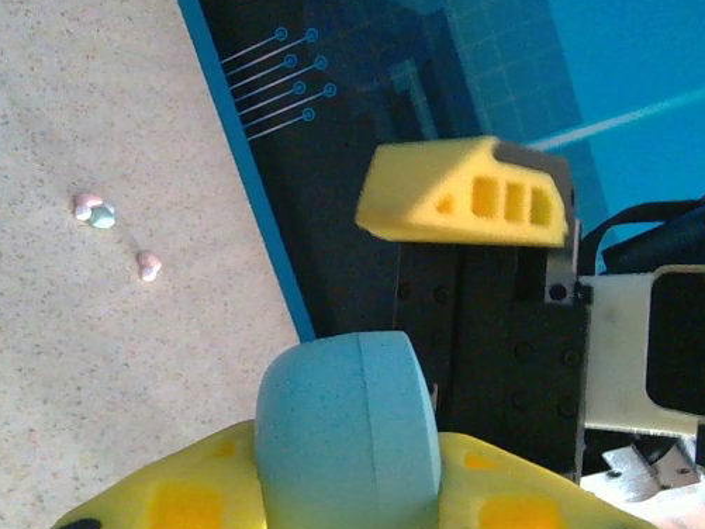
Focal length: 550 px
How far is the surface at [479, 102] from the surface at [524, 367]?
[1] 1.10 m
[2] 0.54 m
[2] 0.54 m
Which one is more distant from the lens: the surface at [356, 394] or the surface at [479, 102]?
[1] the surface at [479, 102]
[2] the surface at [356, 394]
[1] the surface at [479, 102]
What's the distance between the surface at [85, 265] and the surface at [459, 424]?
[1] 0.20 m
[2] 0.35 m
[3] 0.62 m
[2] 0.35 m
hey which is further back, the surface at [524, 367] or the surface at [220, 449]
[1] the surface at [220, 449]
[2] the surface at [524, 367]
[2] the surface at [524, 367]
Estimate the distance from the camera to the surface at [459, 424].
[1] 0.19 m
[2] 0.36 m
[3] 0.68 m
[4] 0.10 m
[1] 0.19 m
